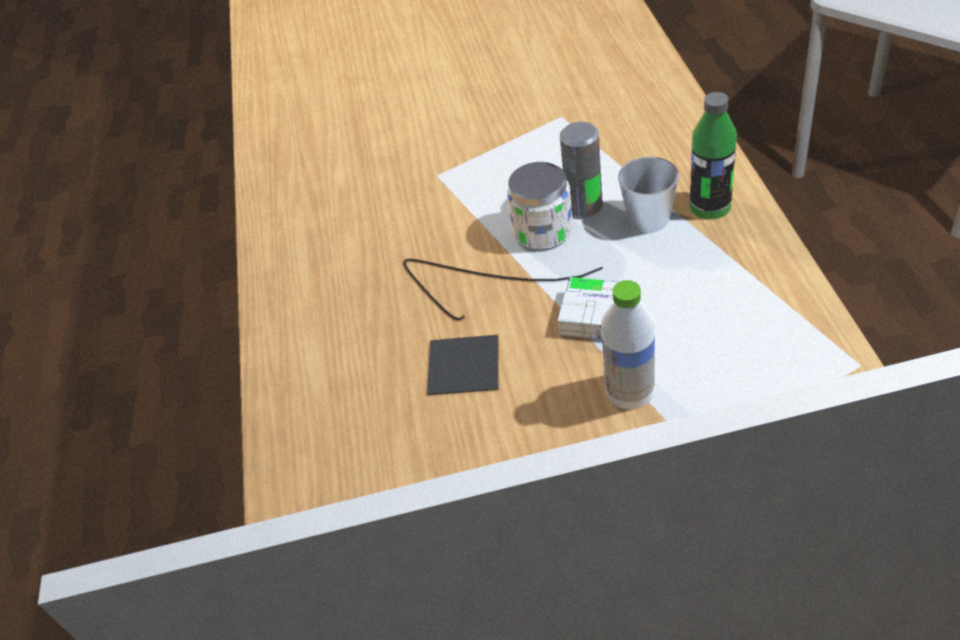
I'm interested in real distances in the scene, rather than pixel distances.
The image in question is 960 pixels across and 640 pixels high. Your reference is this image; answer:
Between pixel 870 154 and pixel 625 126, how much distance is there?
3.485 ft

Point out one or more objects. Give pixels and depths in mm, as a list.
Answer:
- bottle [713, 160]: 1235 mm
- jar [540, 205]: 1257 mm

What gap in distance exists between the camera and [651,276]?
1.253 meters

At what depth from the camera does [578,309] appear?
1194mm

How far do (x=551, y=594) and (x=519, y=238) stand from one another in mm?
678

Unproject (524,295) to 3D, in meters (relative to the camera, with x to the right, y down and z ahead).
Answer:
(0.060, -0.033, 1.263)

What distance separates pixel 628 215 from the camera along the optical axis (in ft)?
4.283

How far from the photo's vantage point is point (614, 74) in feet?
5.171

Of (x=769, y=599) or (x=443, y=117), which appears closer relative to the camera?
(x=769, y=599)

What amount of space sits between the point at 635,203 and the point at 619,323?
0.981 ft

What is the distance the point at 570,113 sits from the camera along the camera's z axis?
4.988 feet

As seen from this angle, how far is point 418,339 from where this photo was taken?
4.054 ft

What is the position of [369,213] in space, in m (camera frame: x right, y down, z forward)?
(-0.167, -0.161, 1.422)

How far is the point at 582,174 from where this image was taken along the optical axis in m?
1.286

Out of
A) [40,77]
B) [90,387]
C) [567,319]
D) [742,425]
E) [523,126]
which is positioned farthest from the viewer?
[40,77]

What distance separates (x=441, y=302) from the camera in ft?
4.184

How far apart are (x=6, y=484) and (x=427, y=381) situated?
1219 mm

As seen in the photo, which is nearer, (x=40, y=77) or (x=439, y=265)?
(x=439, y=265)
